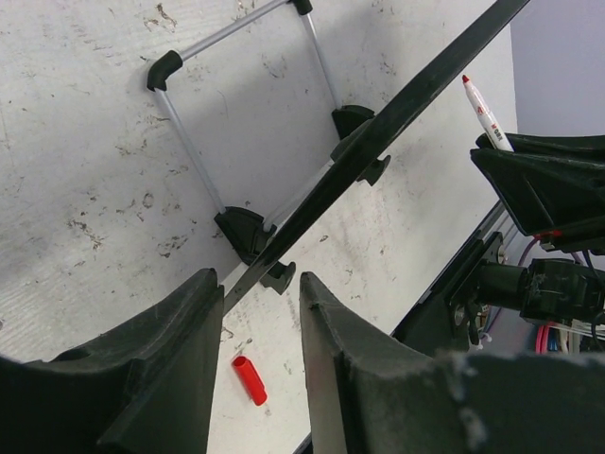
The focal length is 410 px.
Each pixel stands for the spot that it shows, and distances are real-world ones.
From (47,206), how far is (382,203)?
307 mm

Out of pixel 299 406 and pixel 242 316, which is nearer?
pixel 242 316

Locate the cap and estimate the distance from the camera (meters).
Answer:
(249, 378), 0.297 meters

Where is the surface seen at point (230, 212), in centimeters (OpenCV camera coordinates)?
(-4.9, -1.0, 27.5)

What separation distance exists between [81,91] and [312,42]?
18.9cm

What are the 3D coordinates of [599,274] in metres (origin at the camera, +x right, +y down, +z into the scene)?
(0.353, 0.057, 0.508)

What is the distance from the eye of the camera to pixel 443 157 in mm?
515

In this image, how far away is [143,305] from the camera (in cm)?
23.8

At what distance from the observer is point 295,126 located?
0.321m

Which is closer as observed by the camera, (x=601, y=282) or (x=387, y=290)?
(x=387, y=290)

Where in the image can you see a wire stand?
(190,161)

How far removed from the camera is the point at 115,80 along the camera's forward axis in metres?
0.215

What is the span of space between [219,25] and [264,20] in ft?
0.135

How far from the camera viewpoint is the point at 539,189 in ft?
1.031

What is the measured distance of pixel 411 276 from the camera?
0.483 metres

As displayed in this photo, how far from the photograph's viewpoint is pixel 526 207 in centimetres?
32.8

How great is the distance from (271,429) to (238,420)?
4.0cm

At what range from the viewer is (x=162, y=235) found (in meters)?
0.244

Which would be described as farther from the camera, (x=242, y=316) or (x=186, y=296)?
(x=242, y=316)
